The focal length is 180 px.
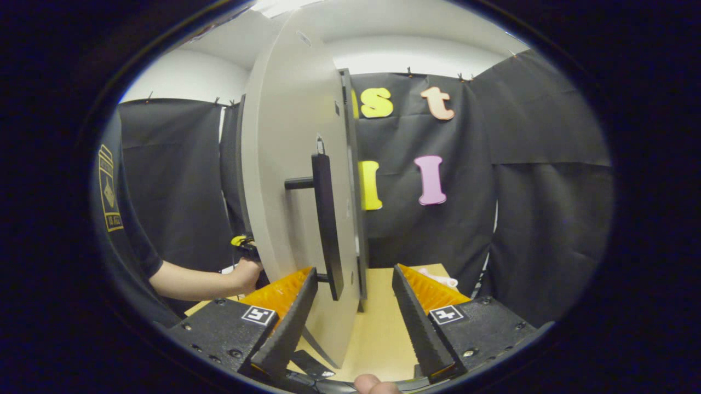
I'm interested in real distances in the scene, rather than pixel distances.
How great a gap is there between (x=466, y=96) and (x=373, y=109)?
2.155 ft

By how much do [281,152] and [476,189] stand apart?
1.045 m

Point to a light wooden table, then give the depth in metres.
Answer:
(384, 323), 0.466 metres

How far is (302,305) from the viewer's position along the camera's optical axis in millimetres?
98

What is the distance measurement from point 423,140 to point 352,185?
26.00 inches

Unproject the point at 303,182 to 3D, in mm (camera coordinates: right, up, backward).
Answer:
(-41, 18, -144)

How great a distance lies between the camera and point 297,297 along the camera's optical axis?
0.100m

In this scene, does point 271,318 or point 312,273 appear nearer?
point 271,318

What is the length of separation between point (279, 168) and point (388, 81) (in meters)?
1.146

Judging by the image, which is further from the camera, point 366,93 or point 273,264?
point 366,93

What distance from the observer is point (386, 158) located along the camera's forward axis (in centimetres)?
93.6

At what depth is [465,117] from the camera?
78.9 cm

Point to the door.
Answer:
(290, 180)

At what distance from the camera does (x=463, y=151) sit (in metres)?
0.828

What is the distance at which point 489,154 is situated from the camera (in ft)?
2.571

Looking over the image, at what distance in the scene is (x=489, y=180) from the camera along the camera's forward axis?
2.631ft

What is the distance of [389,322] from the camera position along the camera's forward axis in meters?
0.466

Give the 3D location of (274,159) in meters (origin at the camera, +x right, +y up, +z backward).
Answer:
(-0.064, 0.039, -0.131)

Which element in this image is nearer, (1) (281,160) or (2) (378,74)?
(1) (281,160)
